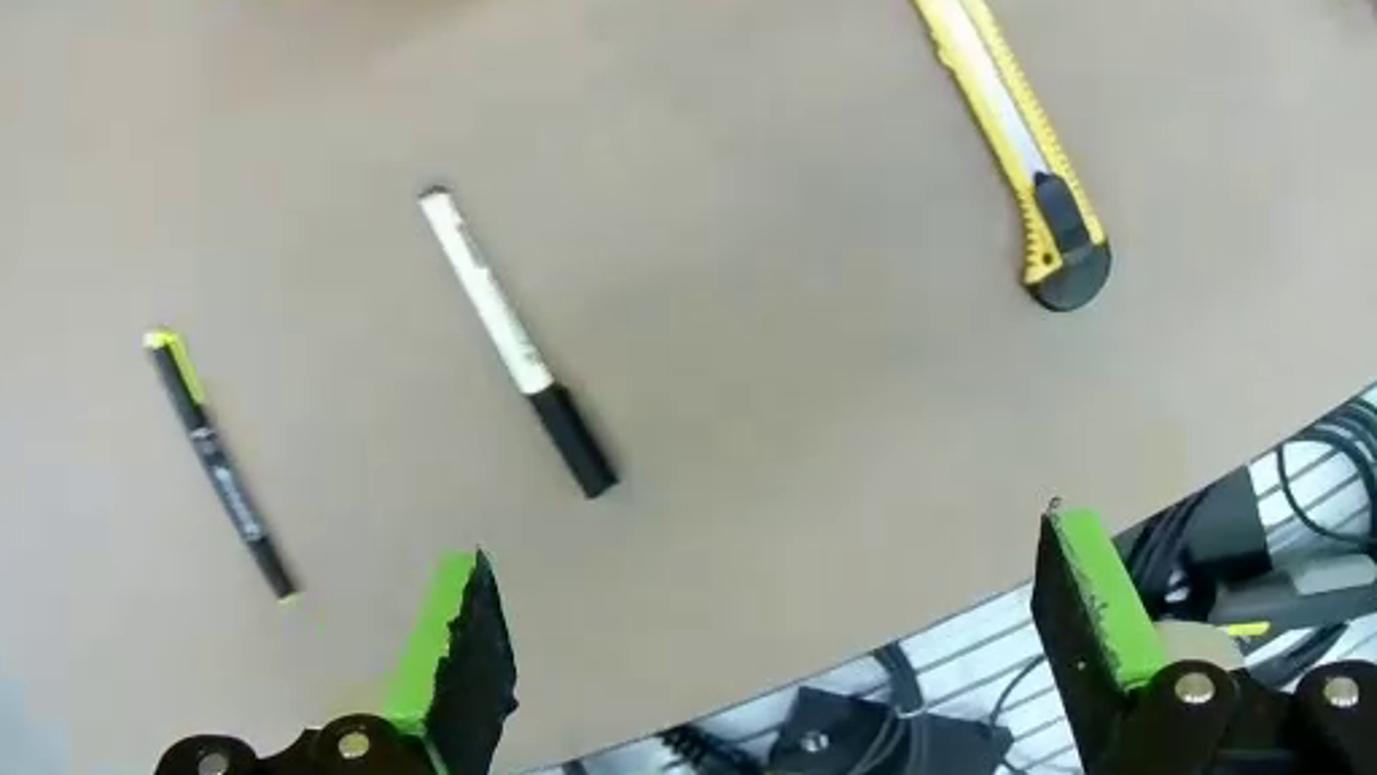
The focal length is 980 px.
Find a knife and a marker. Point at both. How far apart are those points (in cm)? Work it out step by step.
Knife: at (1012, 135), depth ≈ 35.8 cm
Marker: at (515, 343), depth ≈ 37.0 cm
Gap across the image ≈ 20.6 cm
Depth gap = 37.0 - 35.8 = 1.2 cm
Straight-line distance = sqrt(gap across the image^2 + depth gap^2) = sqrt(20.6^2 + 1.2^2) = 20.6 cm
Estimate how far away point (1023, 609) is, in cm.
55.6
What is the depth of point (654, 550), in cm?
39.2
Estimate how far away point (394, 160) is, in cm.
36.3
